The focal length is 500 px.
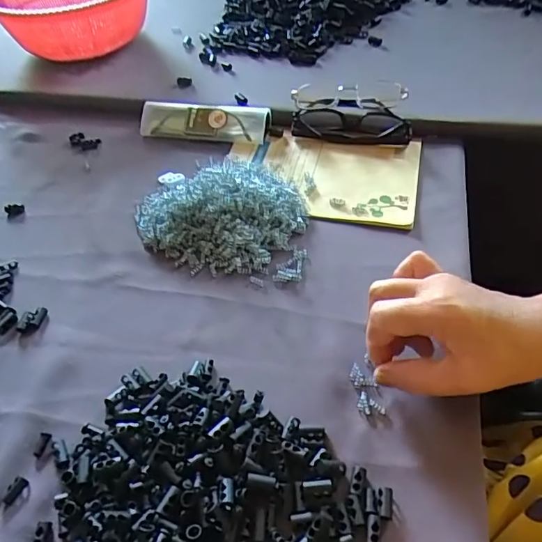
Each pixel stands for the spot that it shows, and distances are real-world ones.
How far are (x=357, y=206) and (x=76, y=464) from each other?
33.1cm

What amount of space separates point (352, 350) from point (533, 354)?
0.127m

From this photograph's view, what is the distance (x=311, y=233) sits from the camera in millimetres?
484

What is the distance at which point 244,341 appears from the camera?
0.407 m

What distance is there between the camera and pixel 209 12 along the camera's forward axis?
0.789 metres

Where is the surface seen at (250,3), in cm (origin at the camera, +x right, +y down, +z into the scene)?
(-3.1, -40.9, 76.8)

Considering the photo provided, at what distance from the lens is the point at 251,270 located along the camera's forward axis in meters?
0.456

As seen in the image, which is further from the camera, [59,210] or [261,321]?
[59,210]

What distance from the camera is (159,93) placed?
0.666 meters

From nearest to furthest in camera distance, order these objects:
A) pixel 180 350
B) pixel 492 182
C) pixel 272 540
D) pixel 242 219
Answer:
pixel 272 540, pixel 180 350, pixel 242 219, pixel 492 182

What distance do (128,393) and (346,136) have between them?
1.213ft

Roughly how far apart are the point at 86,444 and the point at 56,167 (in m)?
0.358

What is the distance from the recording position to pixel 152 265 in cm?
47.2

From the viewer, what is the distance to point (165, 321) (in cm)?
42.8

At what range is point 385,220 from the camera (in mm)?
487

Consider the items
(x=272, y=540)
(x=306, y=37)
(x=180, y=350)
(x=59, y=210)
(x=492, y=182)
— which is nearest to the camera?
(x=272, y=540)

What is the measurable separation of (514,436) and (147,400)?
0.308 metres

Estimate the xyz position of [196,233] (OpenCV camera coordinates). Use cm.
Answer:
(-7.0, -3.6, 47.6)

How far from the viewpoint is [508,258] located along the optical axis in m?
0.668

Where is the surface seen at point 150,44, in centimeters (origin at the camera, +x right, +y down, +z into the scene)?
(-18.3, -34.3, 75.8)

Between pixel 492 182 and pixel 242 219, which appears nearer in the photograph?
pixel 242 219

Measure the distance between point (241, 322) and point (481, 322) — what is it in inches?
7.43

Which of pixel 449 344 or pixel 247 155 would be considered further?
pixel 247 155
